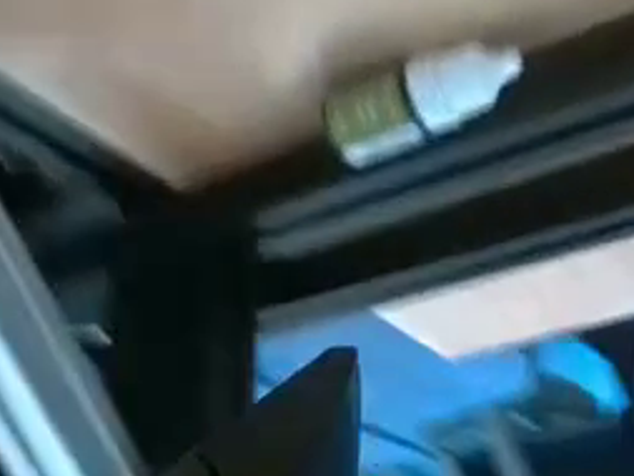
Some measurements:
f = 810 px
Is the point at column 171, row 58 out past 4 in from the camera?
Answer: yes
Between the point at column 171, row 58 and the point at column 437, row 144, how far is it? I need it in inches. No need to be exact.
Answer: about 3 in
How far from the point at column 482, row 156 is the point at column 502, row 286? I need it in inches. No need to be exact.
Answer: about 4 in
Could you estimate how far the point at column 101, row 26 is from the camera? I need it in inches. No need to be exact.
Answer: about 7 in
How far off is the point at column 101, row 26 from the point at column 522, row 18? I need it in inches. No need to be exact.
Answer: about 4 in
